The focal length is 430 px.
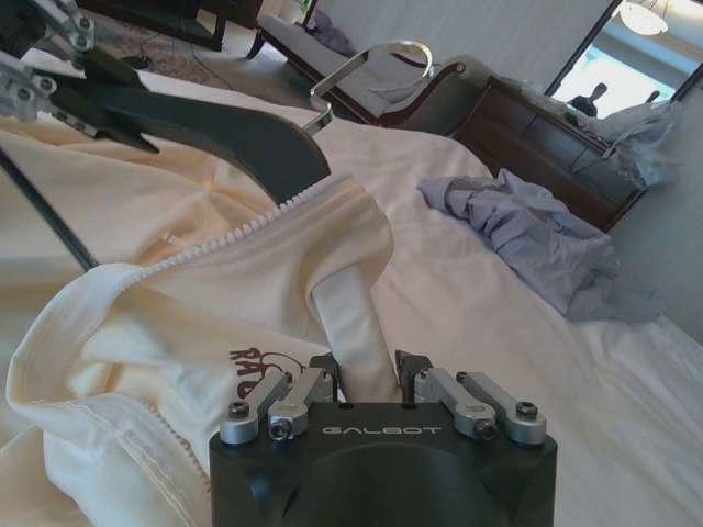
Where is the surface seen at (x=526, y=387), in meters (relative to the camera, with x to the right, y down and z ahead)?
(0.209, 0.140, 0.497)

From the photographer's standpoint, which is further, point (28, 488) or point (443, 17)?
point (443, 17)

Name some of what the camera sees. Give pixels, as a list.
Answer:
- cream fabric (357, 324)

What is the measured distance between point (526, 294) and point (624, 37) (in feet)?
9.270

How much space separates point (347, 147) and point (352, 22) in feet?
11.673

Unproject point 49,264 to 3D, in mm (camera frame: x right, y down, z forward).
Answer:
(-197, -2, 284)

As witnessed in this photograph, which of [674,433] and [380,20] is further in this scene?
[380,20]

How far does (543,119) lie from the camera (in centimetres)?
260.2

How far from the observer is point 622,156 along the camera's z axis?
2380mm

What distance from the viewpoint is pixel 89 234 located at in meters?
0.324

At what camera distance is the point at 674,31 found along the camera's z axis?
8.308 ft

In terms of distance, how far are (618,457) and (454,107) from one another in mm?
2935

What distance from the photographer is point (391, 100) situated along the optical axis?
2.964 meters

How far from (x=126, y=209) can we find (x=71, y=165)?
56 millimetres

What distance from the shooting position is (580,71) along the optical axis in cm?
283.9

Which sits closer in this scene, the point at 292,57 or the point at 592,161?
the point at 592,161

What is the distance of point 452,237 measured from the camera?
30.12 inches

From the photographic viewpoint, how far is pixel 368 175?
81.6 centimetres
